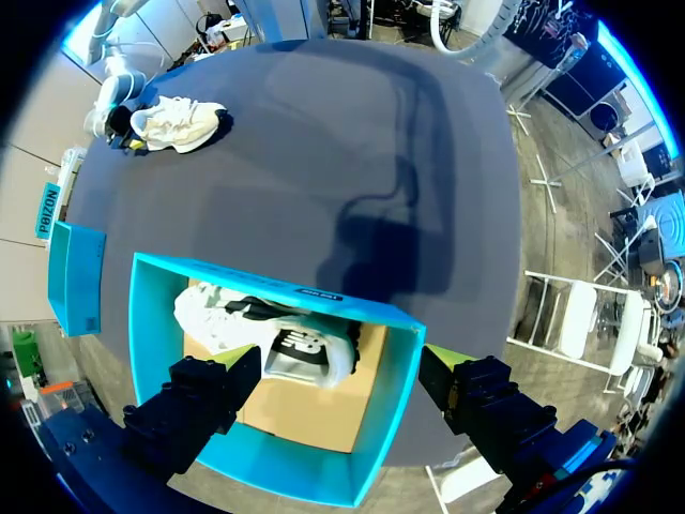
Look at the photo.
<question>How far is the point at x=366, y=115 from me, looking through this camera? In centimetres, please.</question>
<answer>The point at x=366, y=115 sits about 36.2 centimetres away.</answer>
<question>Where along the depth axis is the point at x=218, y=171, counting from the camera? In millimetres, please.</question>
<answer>366 millimetres from the camera.</answer>
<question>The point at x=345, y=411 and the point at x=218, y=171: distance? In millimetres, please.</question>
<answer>~490 millimetres</answer>
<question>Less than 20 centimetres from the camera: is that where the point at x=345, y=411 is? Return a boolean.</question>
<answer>False</answer>
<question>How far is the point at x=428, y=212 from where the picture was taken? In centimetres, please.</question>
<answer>Approximately 34.4 centimetres.</answer>
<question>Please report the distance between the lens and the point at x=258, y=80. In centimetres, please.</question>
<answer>It's 38.2 centimetres away.</answer>
